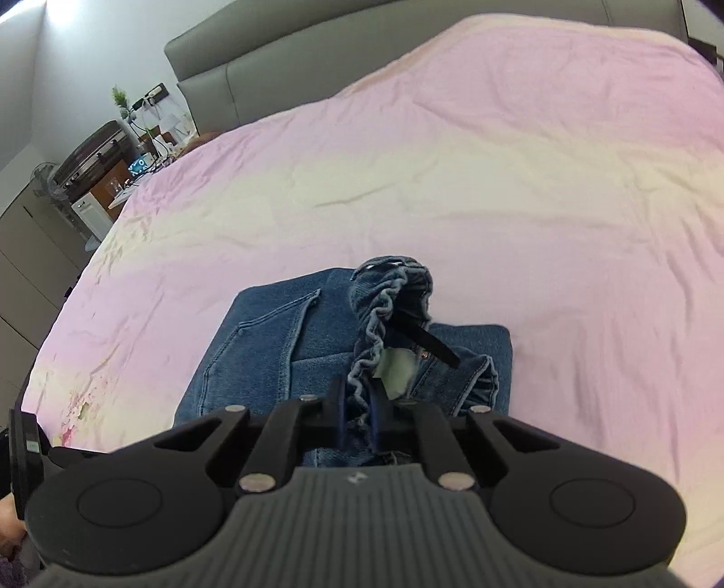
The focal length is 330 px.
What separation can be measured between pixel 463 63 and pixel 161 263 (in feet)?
2.49

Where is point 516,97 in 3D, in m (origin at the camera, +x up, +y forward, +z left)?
(0.360, 0.466, -0.280)

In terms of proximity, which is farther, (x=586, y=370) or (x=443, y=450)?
(x=586, y=370)

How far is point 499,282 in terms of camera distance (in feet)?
1.07

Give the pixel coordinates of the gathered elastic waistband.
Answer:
[380,312]

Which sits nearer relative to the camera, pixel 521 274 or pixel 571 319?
pixel 571 319

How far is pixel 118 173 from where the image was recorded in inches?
58.30

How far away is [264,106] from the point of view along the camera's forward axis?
99.1 cm

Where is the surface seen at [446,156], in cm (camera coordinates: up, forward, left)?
(22.2, 46.8, -13.5)

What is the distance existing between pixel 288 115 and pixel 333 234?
1.805 ft

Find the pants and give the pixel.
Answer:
[281,343]

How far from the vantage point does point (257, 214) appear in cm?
56.2

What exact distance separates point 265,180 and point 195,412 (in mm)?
468

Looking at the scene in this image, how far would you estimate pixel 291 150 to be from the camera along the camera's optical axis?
0.66m

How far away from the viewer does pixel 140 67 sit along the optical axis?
3.728 ft

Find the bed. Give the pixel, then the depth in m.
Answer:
(497, 158), 0.424 m

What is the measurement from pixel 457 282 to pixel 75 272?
323.8cm

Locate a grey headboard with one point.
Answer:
[316, 54]

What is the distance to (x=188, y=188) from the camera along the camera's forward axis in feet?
2.51

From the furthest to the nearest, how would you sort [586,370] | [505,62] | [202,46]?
[202,46], [505,62], [586,370]

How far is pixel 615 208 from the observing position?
1.019 ft
